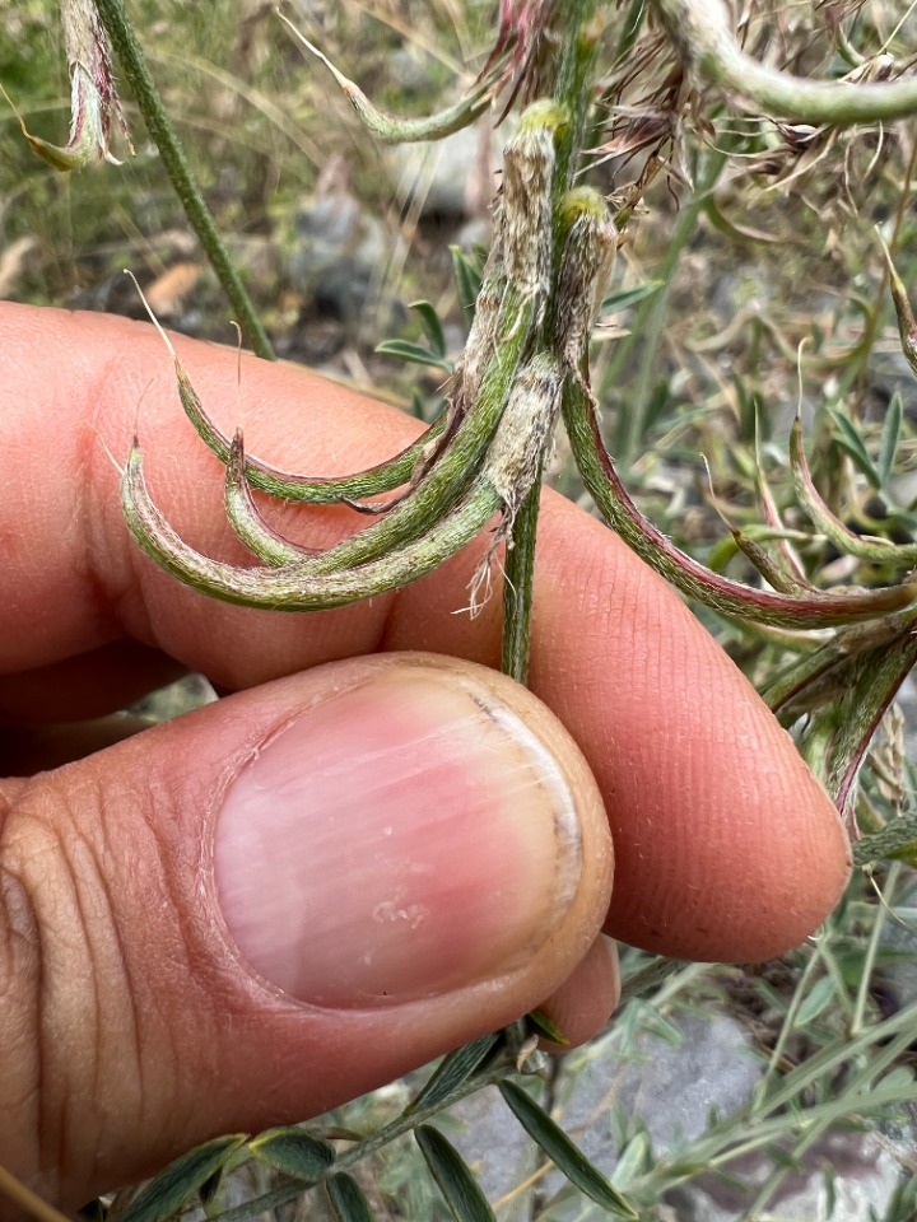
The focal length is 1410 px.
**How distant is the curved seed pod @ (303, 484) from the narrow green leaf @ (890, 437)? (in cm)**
4.5 cm.

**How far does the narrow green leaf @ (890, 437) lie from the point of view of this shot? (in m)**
0.090 m.

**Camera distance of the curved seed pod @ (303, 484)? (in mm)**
63 mm.

